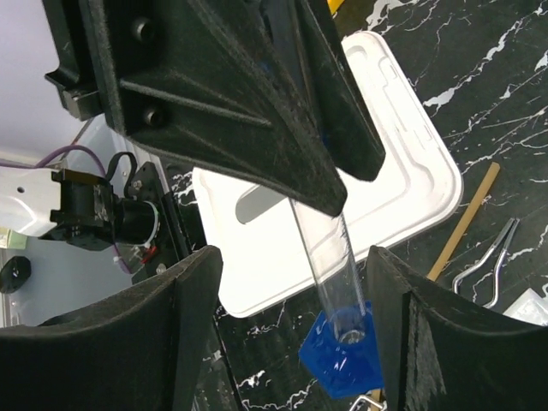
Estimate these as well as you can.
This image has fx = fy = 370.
The white lid @ (397, 205) lies to the gripper's right.
